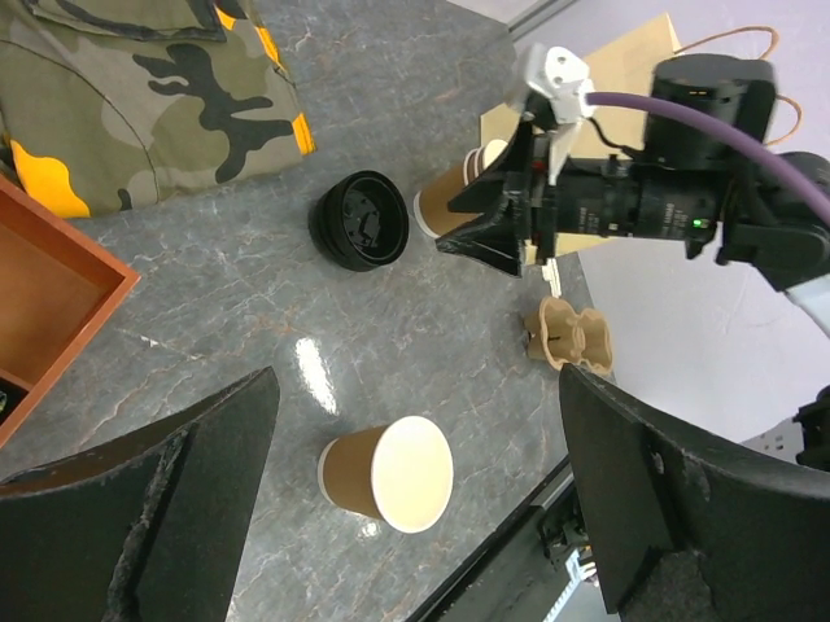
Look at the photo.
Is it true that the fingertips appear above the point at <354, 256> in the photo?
nope
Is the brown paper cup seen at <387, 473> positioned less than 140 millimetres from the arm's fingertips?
nope
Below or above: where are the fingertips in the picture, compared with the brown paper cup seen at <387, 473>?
above
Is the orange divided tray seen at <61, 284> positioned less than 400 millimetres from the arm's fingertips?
yep
